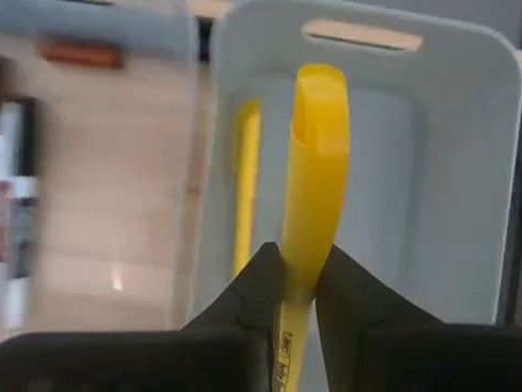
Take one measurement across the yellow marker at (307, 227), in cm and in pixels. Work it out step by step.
True size ~ 1.2 cm
Endpoints: (283, 226), (335, 230)
Apparent size = sqrt((335 - 283)**2 + (230 - 226)**2) = 52 px
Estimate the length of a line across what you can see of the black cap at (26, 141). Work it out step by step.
True size ~ 4.9 cm
Endpoints: (26, 175), (27, 97)
Apparent size = sqrt((27 - 26)**2 + (175 - 97)**2) = 78 px
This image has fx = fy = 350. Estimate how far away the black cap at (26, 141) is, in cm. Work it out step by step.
Depth = focal length * true size / apparent size = 350 * 4.9 / 78 = 22.0 cm
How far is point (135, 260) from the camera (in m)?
0.227
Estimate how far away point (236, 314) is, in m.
0.063
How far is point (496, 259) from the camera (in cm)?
15.9
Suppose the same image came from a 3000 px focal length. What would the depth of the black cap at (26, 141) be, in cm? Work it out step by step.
Depth = focal length * true size / apparent size = 3000 * 4.9 / 78 = 188.5 cm
